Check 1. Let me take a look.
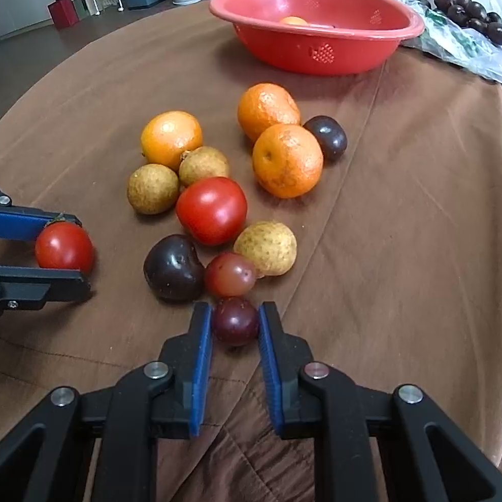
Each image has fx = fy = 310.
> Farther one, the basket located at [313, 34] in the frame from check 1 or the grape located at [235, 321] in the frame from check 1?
basket
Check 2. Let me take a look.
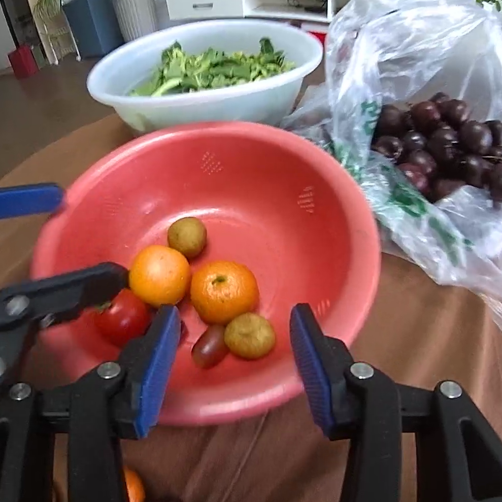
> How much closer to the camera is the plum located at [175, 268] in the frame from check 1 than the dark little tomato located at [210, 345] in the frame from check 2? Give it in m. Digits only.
0.036
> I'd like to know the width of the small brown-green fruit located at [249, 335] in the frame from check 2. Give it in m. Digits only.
0.026
